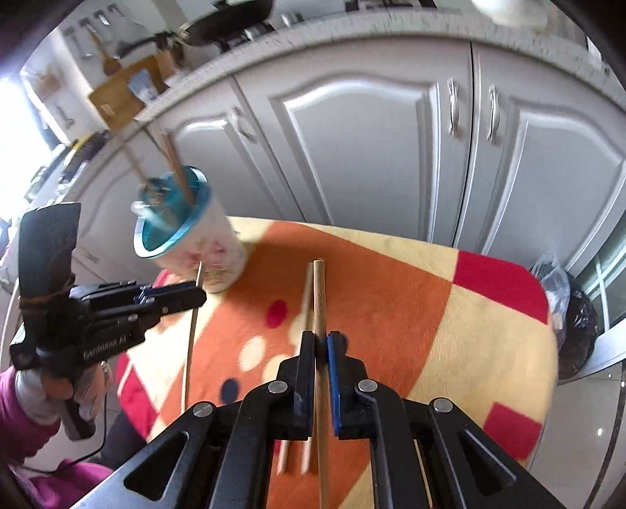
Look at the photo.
Comparing how far the spot at pixel [379, 133] and the spot at pixel [312, 243] are from the camera, the farther is the spot at pixel [379, 133].
Comparing how far the spot at pixel [292, 410] and the spot at pixel [279, 216] are from the camera, the farther is the spot at pixel [279, 216].
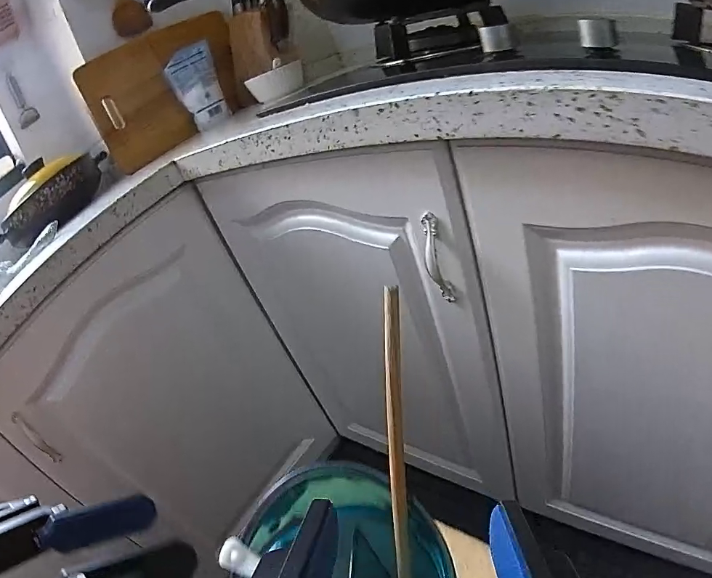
Comparing how far the spot at pixel [179, 330] and the spot at pixel [96, 377] are from the camera, the farther is the spot at pixel [179, 330].
Comparing how far the spot at pixel [593, 312] and the spot at pixel [684, 181] are from the camera, the farther is the spot at pixel [593, 312].
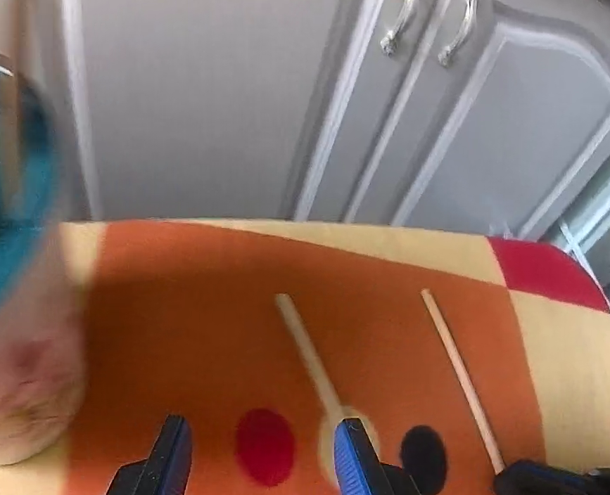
Comparing how far the spot at pixel [323, 10] and the spot at pixel [297, 309] are from the camera, the farther is the spot at pixel [323, 10].
Comparing how far the spot at pixel [252, 461] and the spot at pixel [381, 169] are from the camera, the farther is the spot at pixel [381, 169].
